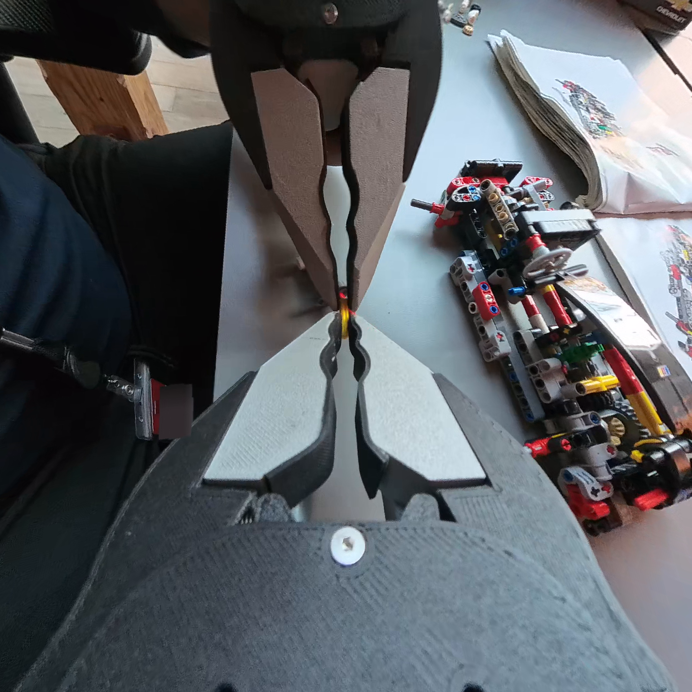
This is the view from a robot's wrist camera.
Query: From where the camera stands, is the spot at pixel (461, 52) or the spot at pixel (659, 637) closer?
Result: The spot at pixel (659, 637).
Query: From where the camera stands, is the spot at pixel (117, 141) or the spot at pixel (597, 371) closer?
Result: The spot at pixel (597, 371).
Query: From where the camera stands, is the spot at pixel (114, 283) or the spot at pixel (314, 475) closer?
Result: The spot at pixel (314, 475).
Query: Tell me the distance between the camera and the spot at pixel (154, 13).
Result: 20.2 cm.
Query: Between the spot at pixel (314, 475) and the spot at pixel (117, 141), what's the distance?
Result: 40.0 cm.
